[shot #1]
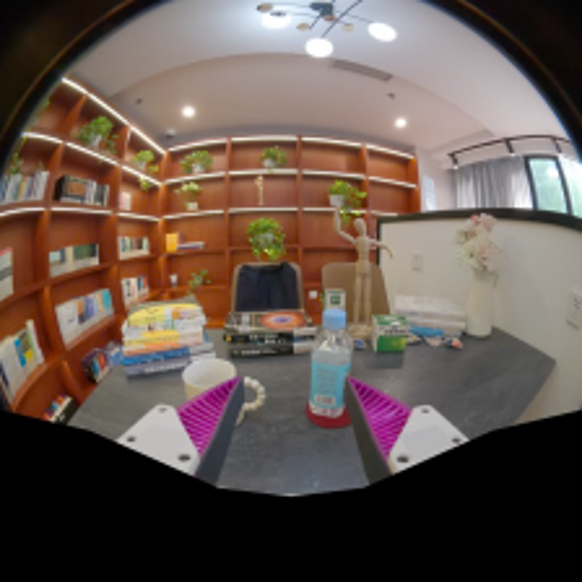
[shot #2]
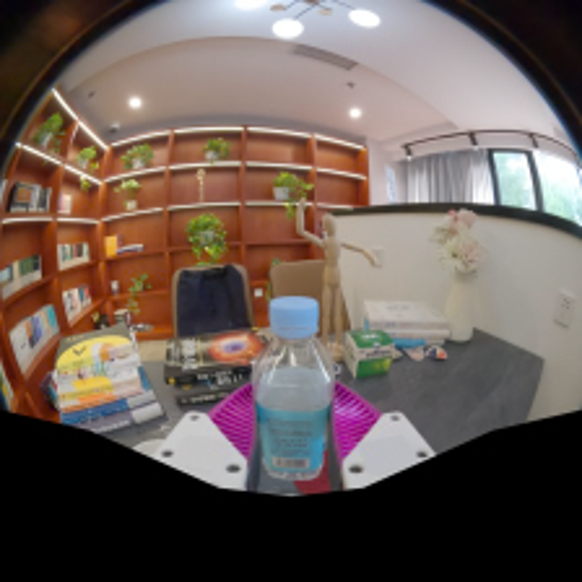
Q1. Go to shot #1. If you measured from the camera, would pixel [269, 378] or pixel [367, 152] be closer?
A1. pixel [269, 378]

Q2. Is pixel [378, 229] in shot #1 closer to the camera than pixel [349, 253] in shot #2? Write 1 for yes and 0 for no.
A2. 0

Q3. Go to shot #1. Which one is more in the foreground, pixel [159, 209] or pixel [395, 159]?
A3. pixel [159, 209]

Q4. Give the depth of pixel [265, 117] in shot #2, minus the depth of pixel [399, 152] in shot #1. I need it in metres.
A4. -0.33 metres

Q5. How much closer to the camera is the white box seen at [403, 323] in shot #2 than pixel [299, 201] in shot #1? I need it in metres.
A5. 1.88 metres

